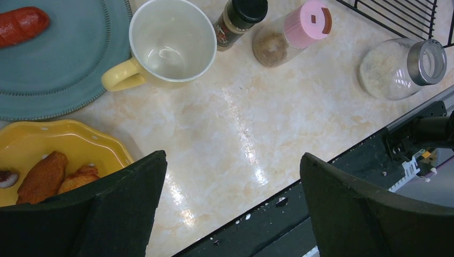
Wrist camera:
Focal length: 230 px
Q1. Would you agree or disagree with calling it a mistake to say the yellow mug near (172,36) is right of the gripper from the camera's view? Return JSON.
A1. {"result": "agree"}

Q2. Would nudging the camera leftward bring the teal plate near (54,66) closer to the middle of the view? Return JSON.
A2. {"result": "yes"}

